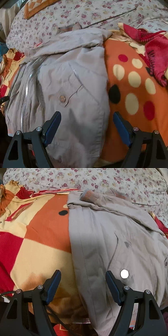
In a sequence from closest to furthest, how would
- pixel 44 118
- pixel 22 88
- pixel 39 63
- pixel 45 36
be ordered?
pixel 44 118 < pixel 22 88 < pixel 39 63 < pixel 45 36

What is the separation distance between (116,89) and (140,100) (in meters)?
0.055

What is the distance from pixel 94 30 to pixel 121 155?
0.366 m

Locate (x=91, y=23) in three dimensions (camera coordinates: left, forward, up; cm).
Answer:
(-3.8, 34.1, 32.9)

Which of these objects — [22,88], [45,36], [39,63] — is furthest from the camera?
[45,36]

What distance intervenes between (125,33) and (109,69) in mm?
259

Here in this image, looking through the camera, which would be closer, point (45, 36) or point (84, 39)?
point (84, 39)

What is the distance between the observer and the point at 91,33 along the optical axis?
229 mm

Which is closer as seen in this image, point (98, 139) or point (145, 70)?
point (98, 139)

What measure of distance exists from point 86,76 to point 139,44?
0.249 meters

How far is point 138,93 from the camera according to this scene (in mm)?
127

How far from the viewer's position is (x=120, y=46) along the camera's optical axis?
22.0cm

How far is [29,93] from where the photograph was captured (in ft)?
0.511

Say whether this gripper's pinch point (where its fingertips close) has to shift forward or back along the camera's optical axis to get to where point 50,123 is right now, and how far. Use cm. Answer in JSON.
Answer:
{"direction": "back", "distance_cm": 5.0}

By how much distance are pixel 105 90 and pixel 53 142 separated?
5.32 inches

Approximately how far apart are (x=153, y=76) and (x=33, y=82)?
288mm

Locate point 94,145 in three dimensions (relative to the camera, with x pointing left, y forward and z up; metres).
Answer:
(-0.016, 0.091, -0.089)

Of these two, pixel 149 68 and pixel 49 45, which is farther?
pixel 49 45

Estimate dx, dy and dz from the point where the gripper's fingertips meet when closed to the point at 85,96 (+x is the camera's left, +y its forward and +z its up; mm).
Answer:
(3, 1, 29)

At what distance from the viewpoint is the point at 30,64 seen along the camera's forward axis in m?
0.245

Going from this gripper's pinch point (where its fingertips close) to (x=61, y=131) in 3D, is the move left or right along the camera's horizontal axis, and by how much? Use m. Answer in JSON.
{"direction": "left", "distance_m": 0.045}

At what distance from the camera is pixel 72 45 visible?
0.710ft

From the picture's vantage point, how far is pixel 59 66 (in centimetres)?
18.1

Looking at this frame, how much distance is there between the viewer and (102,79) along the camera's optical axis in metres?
0.135

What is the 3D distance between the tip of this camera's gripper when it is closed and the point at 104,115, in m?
0.032

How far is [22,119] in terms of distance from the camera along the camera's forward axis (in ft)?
0.416

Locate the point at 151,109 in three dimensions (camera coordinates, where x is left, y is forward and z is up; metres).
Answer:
(-0.122, 0.100, -0.042)
